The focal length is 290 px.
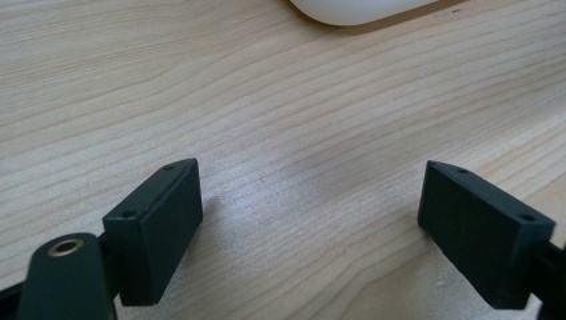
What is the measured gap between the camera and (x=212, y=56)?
0.482 ft

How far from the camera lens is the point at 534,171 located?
0.385ft

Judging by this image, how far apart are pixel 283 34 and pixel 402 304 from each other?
0.447ft

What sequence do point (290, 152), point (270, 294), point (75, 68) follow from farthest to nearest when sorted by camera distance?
point (75, 68) → point (290, 152) → point (270, 294)

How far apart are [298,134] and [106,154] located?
80 mm

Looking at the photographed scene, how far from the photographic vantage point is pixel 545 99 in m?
0.134

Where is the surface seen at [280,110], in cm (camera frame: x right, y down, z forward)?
(-0.1, -2.2, 13.0)

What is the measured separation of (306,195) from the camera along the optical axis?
114 mm

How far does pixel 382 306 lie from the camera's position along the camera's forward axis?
0.317 feet

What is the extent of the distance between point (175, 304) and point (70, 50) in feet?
0.451

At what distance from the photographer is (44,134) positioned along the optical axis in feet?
0.401

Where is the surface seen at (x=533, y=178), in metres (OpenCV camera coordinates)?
(0.101, 0.007, 0.116)

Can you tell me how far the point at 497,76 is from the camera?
0.140 meters

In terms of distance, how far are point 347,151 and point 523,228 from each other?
0.069 metres

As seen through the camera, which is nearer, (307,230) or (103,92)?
(307,230)

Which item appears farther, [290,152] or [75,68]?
[75,68]

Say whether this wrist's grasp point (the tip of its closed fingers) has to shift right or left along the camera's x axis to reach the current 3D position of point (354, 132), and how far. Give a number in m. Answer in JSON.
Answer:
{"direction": "right", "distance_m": 0.021}

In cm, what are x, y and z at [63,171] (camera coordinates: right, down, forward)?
(-8.8, 0.4, 11.6)

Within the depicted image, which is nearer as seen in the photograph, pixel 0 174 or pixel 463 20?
pixel 0 174

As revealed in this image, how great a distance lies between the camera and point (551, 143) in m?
0.123

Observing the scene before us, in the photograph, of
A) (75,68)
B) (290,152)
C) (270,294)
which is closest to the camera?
(270,294)

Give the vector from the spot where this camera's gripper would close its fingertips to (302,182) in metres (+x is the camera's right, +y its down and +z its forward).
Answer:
(-0.002, 0.001, 0.003)

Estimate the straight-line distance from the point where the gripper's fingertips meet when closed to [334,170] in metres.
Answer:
0.013

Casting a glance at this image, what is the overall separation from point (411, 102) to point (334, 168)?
0.165 feet

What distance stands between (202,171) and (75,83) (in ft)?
0.262

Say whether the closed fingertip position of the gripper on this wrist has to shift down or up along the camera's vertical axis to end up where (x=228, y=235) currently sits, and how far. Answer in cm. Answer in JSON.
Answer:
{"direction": "down", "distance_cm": 2.0}

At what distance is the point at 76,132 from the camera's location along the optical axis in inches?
4.84
